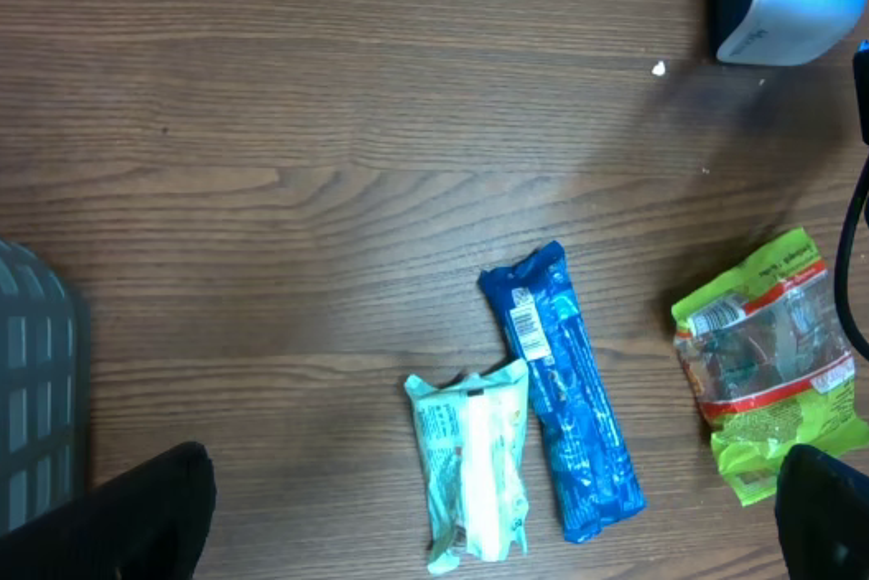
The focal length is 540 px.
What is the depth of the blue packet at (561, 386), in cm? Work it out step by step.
Real span: about 18.6 cm
Edges: (520, 263), (608, 524)
Span in pixels = sqrt((608 - 520)^2 + (524 - 263)^2) = 275 px
Distance from the camera = focal length * real span / span in pixels = 540 * 18.6 / 275 = 36.5 cm
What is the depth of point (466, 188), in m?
0.375
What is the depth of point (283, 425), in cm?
34.6
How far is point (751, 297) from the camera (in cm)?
37.5
